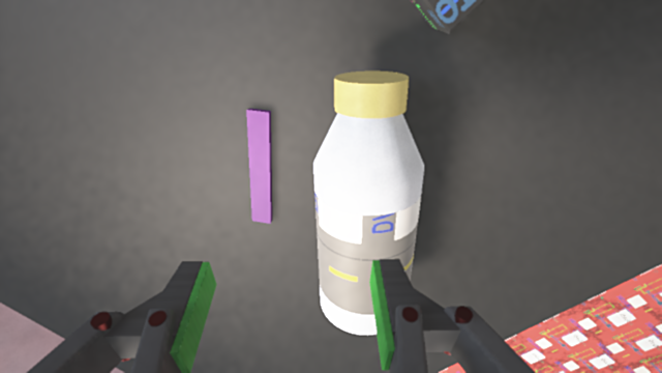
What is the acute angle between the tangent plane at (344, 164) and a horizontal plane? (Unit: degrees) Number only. 35
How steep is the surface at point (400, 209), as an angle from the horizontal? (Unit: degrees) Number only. 38
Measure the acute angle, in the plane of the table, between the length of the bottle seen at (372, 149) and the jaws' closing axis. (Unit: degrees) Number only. 88
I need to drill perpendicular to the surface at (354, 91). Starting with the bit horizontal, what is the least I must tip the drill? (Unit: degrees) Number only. 68
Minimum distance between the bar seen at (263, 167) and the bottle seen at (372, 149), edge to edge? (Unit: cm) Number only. 3.4
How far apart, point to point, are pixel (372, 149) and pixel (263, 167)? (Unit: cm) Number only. 8.0
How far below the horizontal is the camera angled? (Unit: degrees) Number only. 60
